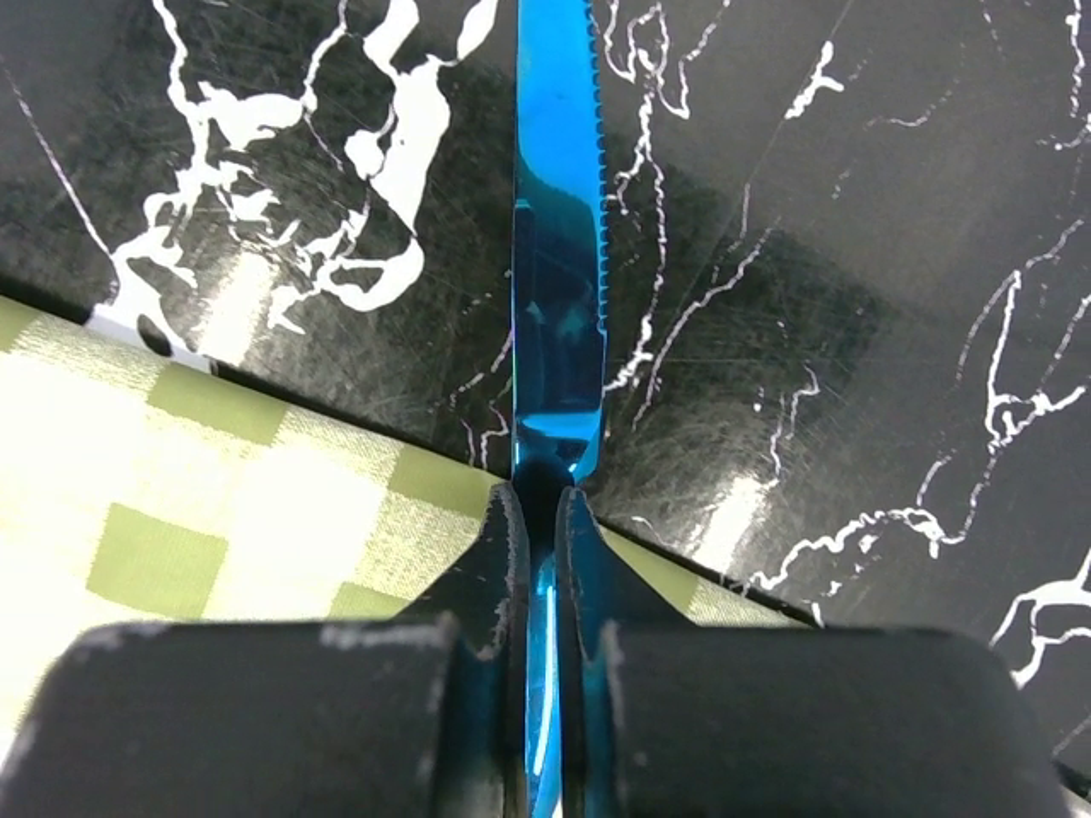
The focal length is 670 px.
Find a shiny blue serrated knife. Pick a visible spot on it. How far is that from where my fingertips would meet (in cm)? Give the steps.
Where the fingertips would meet: pixel (544, 503), depth: about 14.9 cm
Shiny blue serrated knife: pixel (558, 242), depth: about 13.5 cm
Ahead = object depth - fingertip depth = 13.5 - 14.9 = -1.4 cm
Right of the fingertips: about 0.3 cm
Down from the fingertips: about -5.4 cm
Straight-line distance = sqrt(ahead^2 + right^2 + down^2) = sqrt((-1.4)^2 + 0.3^2 + (-5.4)^2) = 5.6 cm
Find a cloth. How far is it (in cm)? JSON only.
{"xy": [167, 493], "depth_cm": 13.8}
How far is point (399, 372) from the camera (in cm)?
14.6
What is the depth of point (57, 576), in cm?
14.5
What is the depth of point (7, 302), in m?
0.13
